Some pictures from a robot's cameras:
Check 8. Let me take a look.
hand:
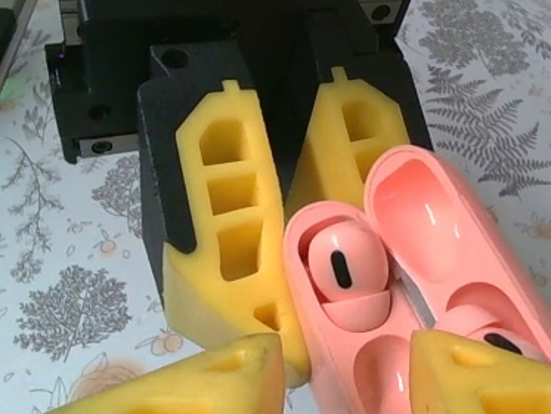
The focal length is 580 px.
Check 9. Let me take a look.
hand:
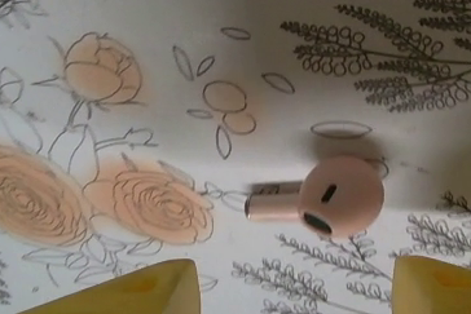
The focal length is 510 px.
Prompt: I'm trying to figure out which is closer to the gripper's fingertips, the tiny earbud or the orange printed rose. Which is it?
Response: tiny earbud

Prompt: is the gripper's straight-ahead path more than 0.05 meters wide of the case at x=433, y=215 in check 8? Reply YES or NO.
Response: NO

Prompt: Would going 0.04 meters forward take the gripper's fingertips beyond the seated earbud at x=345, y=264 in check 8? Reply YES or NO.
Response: YES

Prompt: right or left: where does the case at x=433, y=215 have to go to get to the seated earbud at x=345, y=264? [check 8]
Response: left

